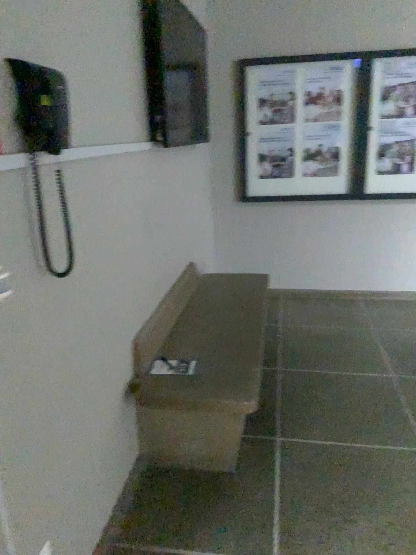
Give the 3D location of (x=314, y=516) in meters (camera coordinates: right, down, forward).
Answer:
(0.42, 0.96, 1.81)

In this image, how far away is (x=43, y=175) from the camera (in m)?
1.26

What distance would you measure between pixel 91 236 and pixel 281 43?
281 centimetres

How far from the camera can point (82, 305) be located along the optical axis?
1.53 metres

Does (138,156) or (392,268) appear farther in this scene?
(392,268)

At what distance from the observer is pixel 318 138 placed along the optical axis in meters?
3.79

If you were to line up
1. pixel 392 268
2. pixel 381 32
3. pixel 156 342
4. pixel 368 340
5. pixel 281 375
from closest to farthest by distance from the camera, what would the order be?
pixel 156 342
pixel 281 375
pixel 368 340
pixel 381 32
pixel 392 268

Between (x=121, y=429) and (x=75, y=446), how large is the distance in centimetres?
44

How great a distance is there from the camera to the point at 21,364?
3.83 feet

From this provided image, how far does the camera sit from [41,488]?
4.15 feet

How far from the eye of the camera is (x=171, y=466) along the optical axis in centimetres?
208

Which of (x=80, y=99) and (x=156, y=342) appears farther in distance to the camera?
(x=156, y=342)

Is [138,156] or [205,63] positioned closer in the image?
[138,156]

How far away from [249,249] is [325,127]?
1.20m

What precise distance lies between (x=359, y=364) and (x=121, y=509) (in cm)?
175

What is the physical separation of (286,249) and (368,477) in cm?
238

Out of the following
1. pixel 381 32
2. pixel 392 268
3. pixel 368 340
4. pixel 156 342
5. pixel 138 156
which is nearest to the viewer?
pixel 138 156

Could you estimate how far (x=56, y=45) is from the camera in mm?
1318

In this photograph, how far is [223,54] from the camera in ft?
12.2

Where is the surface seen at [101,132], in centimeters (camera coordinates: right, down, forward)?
(-38, -50, 168)

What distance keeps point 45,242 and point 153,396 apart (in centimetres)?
89

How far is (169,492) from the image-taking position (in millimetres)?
1951

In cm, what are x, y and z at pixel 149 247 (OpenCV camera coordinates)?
(-29, -12, 229)
